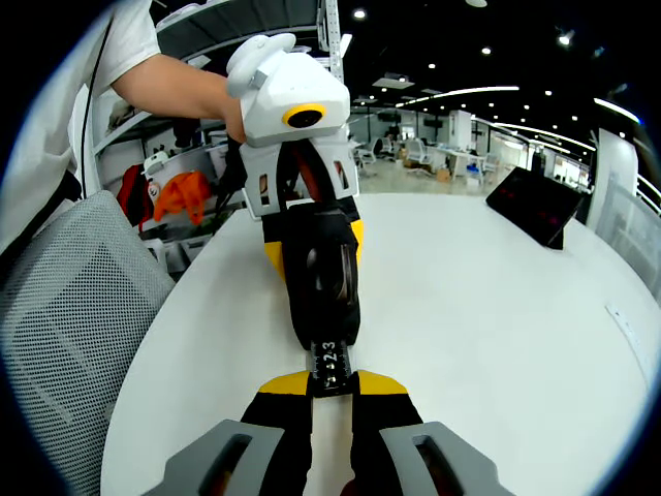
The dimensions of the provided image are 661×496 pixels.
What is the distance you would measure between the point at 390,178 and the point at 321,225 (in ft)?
13.127

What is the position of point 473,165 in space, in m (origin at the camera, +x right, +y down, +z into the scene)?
(2.935, -2.018, 3.590)

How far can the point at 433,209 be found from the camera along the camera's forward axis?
14.73 inches

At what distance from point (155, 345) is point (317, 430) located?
0.160 metres

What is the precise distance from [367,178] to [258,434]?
13.092 feet

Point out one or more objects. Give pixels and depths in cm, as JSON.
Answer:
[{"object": "blade", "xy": [327, 362], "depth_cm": 12.1}]

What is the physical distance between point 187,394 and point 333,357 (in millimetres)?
109

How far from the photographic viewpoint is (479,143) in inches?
154.04

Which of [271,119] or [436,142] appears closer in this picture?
[271,119]

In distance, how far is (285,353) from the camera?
5.59 inches

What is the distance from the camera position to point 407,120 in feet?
14.609

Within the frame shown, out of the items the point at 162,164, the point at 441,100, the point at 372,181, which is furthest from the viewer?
the point at 441,100

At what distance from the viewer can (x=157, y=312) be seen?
0.618 feet

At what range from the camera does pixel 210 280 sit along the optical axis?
0.222 meters

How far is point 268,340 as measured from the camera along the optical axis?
15.2 centimetres

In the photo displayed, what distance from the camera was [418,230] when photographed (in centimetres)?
29.5

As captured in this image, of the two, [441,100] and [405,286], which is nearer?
[405,286]

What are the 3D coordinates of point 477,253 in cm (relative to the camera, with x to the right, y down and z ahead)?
(18.4, -1.0, 23.7)
